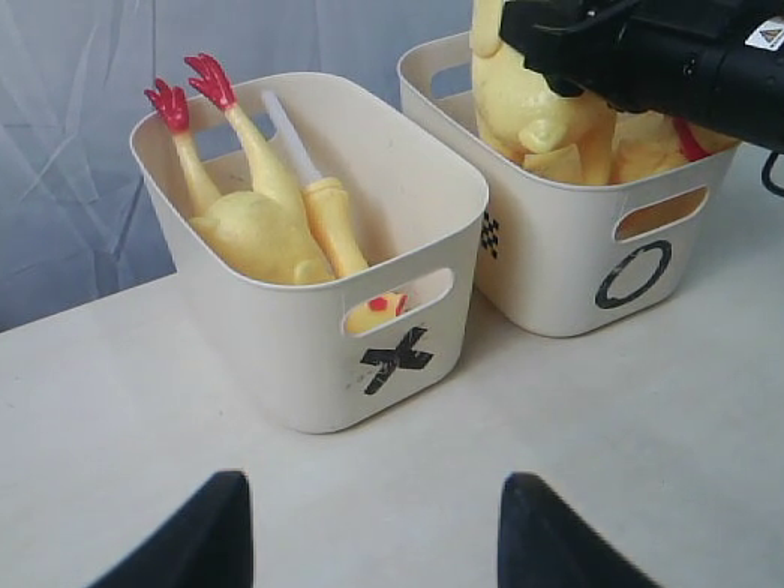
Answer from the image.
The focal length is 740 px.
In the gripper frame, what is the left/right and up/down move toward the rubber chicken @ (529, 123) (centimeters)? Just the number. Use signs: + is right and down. (+10.0, -2.7)
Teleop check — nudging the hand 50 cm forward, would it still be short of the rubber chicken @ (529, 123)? no
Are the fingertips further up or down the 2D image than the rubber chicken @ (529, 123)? down
